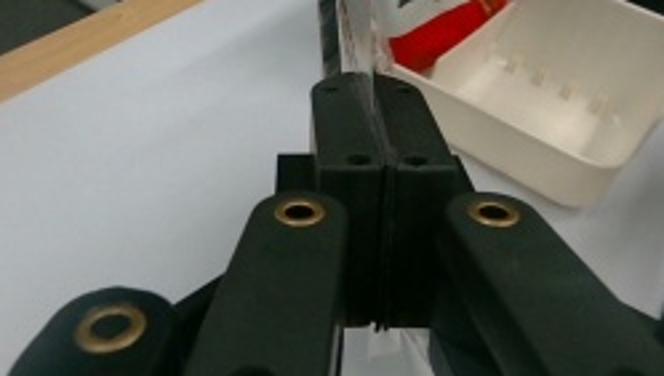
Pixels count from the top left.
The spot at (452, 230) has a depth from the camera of 7.6 cm.
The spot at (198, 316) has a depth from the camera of 7.1 cm.
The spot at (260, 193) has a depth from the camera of 37.2 cm.
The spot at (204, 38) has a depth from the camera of 48.3 cm.
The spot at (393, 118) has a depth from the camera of 10.0 cm.
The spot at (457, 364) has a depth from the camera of 8.2 cm.
